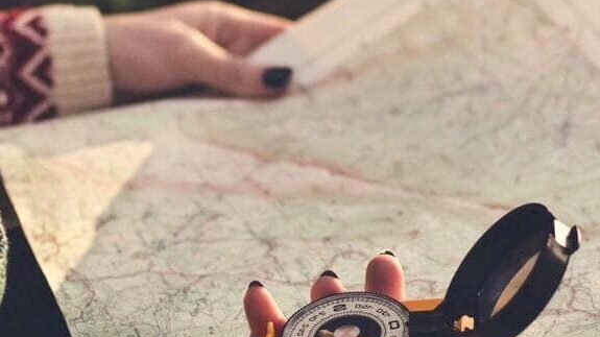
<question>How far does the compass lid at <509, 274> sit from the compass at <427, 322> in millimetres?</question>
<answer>Roughly 32mm.</answer>
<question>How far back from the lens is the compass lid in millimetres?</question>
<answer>Roughly 621mm.</answer>
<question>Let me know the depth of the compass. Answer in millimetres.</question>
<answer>Roughly 621mm.</answer>
